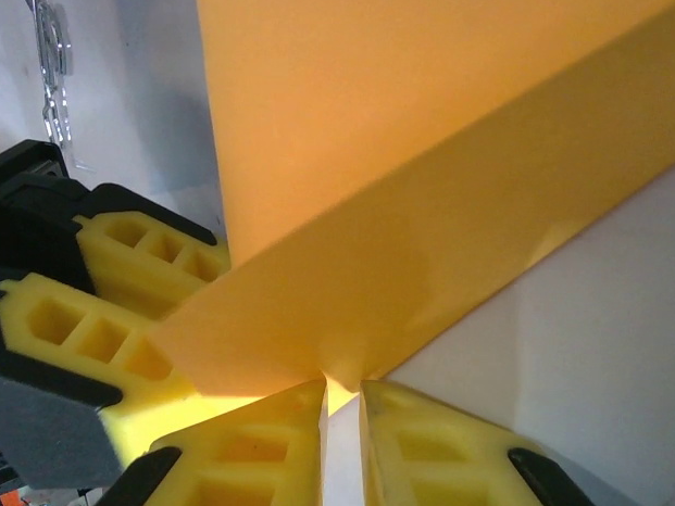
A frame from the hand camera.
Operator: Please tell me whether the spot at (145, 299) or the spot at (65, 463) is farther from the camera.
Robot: Between the spot at (145, 299) and the spot at (65, 463), the greater distance from the camera belongs to the spot at (145, 299).
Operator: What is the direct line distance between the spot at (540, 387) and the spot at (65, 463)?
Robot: The Euclidean distance from the spot at (540, 387) to the spot at (65, 463) measures 108 mm.
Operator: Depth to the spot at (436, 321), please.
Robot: Along the camera's viewing axis, the spot at (436, 321) is 85 mm out.
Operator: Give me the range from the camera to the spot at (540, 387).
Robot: Seen from the camera, the spot at (540, 387) lies at a depth of 64 mm.
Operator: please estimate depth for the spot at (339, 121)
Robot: The distance between the lens and the spot at (339, 121) is 91 mm.
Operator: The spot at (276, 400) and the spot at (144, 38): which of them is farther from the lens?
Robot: In terms of distance to the camera, between the spot at (276, 400) and the spot at (144, 38) the larger belongs to the spot at (144, 38).
